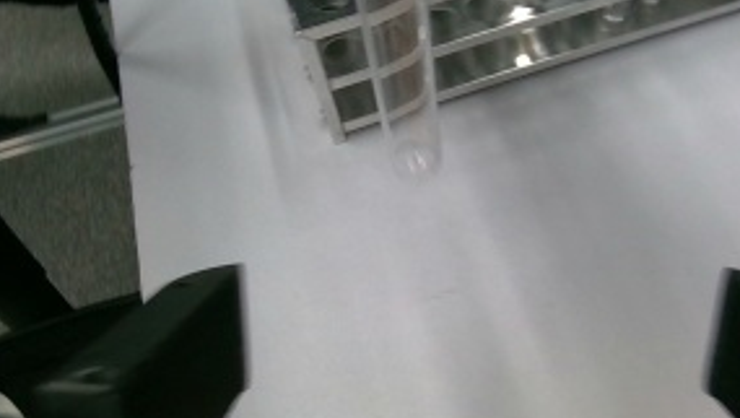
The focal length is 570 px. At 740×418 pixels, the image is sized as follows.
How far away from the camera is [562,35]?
28.9 centimetres

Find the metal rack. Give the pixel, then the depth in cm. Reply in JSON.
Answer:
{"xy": [546, 3], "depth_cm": 26.5}

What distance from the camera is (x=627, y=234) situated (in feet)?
0.798

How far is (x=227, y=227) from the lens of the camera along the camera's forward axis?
0.280 metres

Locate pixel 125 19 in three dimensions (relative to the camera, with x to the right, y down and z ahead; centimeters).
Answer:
(-14.9, -11.6, 37.1)

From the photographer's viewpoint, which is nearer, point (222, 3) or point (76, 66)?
point (222, 3)

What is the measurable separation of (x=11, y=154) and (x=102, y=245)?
348 mm

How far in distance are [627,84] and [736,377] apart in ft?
0.777

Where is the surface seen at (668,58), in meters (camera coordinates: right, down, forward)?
(0.159, -0.080, 0.292)

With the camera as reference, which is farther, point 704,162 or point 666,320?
point 704,162

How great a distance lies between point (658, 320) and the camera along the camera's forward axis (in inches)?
8.69

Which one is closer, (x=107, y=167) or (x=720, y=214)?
(x=720, y=214)

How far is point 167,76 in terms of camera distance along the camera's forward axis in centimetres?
33.9

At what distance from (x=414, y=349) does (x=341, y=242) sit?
6.2 centimetres

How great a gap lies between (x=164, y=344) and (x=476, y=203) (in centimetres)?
20.9

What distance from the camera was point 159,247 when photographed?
0.916 feet

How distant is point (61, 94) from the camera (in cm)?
132.8

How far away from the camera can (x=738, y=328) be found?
81 mm
